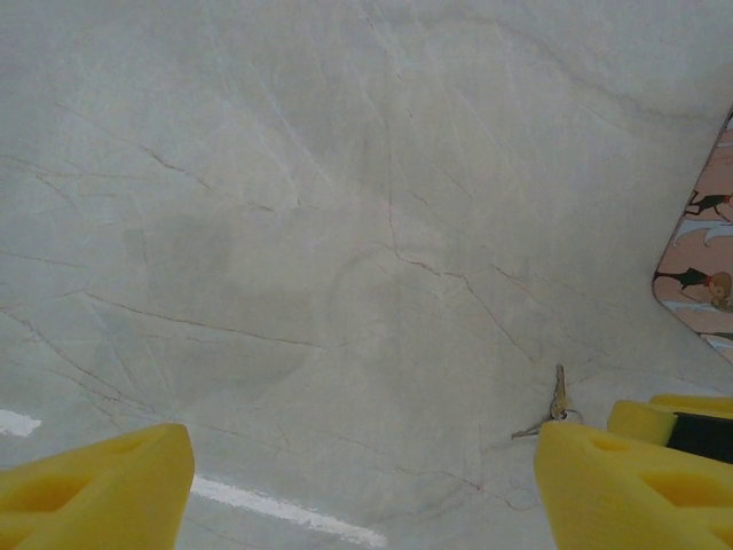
How far is the point at (717,246) from where the picture was taken (centimetres)? A rough figure will do. -> 23 centimeters.
How far is the point at (121,130) from where the picture was taken (centimetres)? A rough figure will do. -> 15 centimeters.
How far is the point at (576,251) from where the picture was taken (centimetres)? A rough figure will do. -> 23 centimeters.
